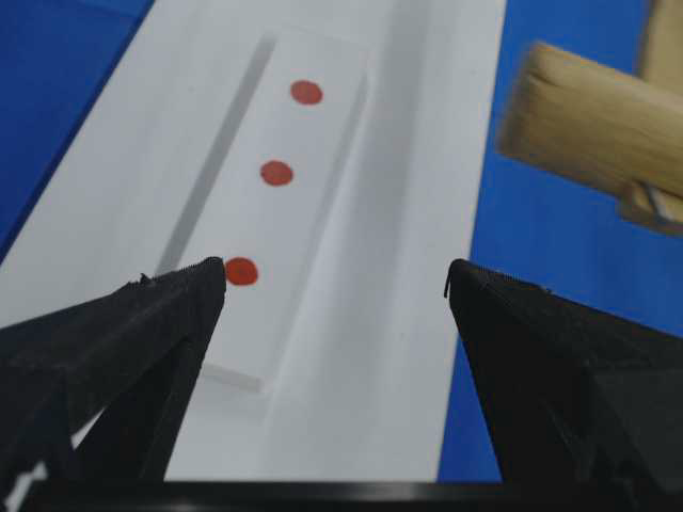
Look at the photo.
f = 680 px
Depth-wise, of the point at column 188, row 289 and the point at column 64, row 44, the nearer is the point at column 188, row 289.
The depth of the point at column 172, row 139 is 38.1 cm.
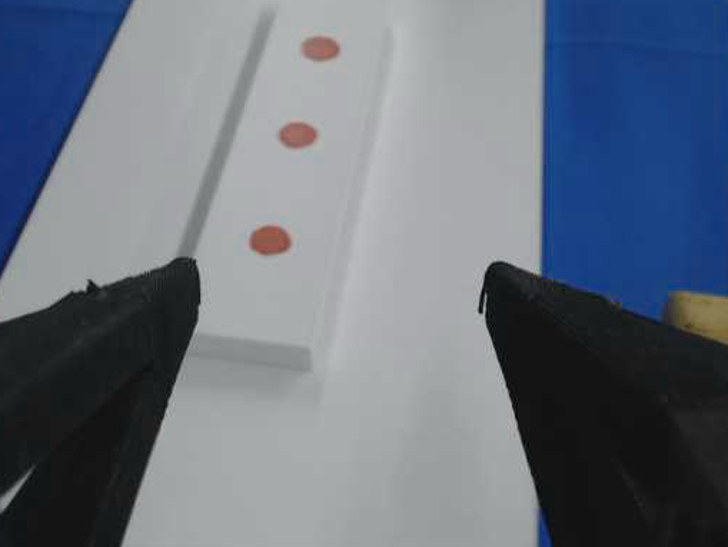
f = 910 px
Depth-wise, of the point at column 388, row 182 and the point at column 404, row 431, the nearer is the point at column 404, row 431.
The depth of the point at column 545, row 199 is 41.3 cm.
